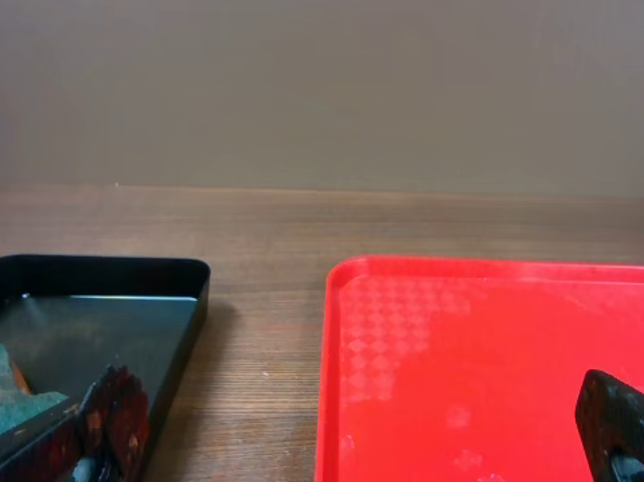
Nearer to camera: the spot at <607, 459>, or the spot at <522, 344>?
It looks like the spot at <607, 459> is nearer.
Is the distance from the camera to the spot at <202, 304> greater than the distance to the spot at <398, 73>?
No
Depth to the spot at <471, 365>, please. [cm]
It's roughly 32.7 cm from the lens.
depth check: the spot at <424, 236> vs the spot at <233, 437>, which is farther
Looks like the spot at <424, 236>.
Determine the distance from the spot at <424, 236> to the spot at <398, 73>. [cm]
Estimated: 20.9 cm.
